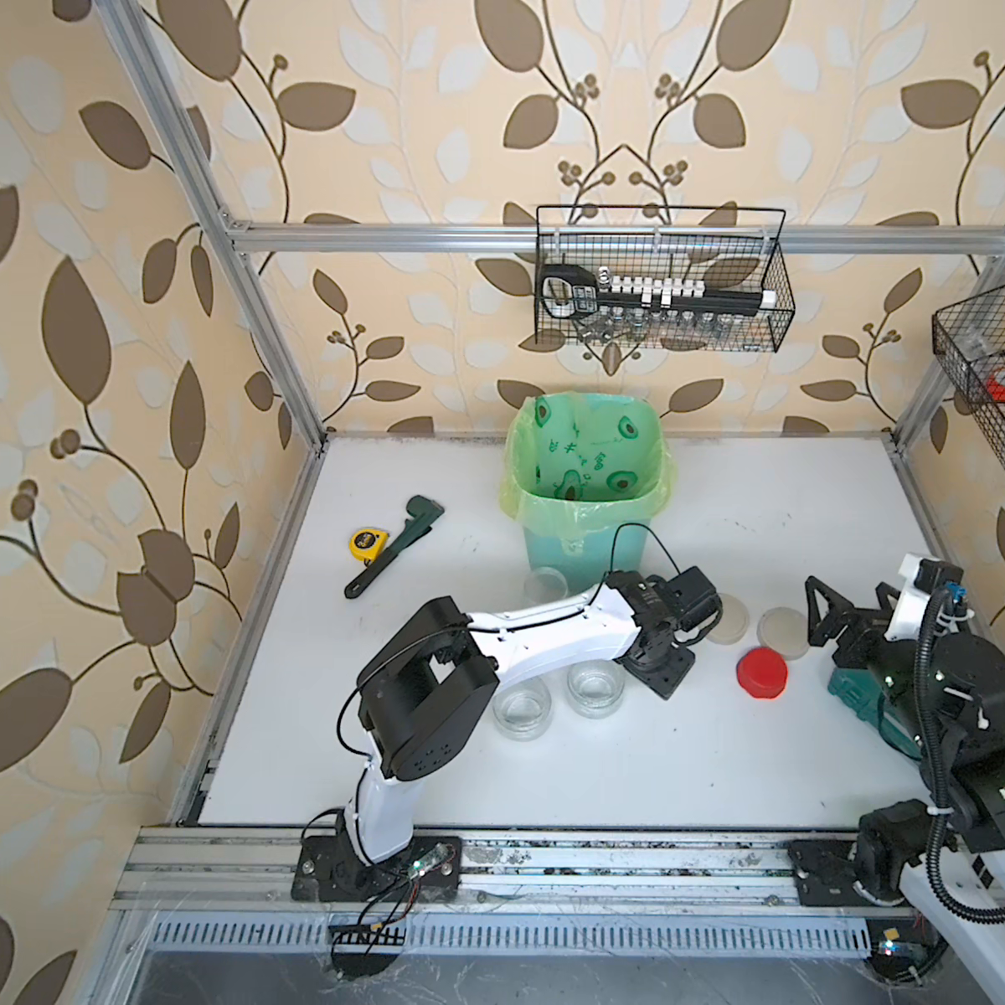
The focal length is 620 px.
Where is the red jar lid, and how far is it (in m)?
(762, 672), 0.900 m
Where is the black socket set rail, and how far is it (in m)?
(577, 290), 0.840 m
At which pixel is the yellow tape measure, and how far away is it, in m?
(365, 543), 1.036 m
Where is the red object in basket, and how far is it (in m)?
(999, 393), 0.822 m
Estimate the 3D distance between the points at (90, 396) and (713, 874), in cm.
92.8
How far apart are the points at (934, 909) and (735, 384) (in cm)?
83.3
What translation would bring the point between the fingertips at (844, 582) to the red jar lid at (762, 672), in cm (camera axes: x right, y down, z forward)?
-4.2, 15.5, 17.6
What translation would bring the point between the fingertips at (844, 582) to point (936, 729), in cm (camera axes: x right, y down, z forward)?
0.8, 10.9, -16.9
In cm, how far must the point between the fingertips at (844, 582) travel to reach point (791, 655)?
23.5
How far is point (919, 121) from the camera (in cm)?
82.1
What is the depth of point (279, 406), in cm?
115.6
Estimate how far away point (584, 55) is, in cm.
76.7
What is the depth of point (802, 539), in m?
1.080
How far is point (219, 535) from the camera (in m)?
0.957
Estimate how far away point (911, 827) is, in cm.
65.6
